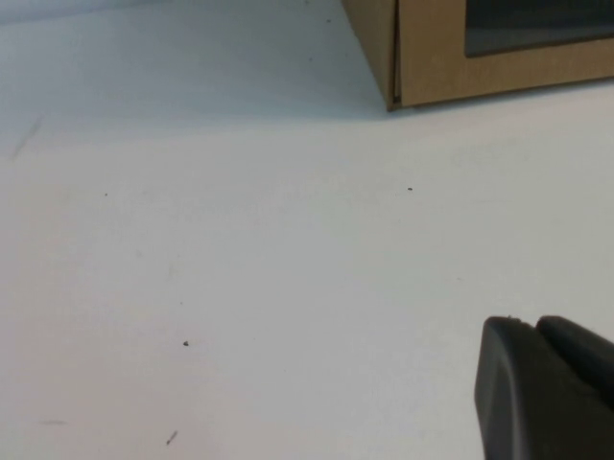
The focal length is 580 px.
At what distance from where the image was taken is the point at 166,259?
0.343m

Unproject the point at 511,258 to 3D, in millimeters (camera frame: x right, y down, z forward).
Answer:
(114, 11, 316)

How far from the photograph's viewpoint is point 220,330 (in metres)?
0.298

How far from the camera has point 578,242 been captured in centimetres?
32.0

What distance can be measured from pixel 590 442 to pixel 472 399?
19.1cm

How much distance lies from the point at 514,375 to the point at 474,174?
30.2 centimetres

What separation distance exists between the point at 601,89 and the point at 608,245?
0.179m

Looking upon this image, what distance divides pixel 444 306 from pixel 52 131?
0.347 m

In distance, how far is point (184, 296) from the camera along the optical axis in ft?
1.045

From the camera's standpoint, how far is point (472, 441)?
240 millimetres

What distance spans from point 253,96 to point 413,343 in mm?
283

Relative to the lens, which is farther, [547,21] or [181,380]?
[547,21]

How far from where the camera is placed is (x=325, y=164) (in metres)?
0.402

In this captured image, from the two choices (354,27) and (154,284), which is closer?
(154,284)

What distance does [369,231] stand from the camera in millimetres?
344

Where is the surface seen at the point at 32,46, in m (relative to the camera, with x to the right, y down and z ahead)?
(-0.281, -0.201, 0.613)

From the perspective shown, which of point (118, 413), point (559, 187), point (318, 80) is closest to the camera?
point (118, 413)

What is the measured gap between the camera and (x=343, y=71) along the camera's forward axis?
1.659ft

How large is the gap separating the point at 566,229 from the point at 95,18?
0.558 m

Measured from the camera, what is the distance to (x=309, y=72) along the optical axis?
51.1 centimetres

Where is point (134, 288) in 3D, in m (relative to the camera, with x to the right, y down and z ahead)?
(-0.093, 0.029, 0.327)

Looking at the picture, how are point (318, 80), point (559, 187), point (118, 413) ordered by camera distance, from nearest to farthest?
point (118, 413), point (559, 187), point (318, 80)

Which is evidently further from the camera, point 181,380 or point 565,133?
point 565,133
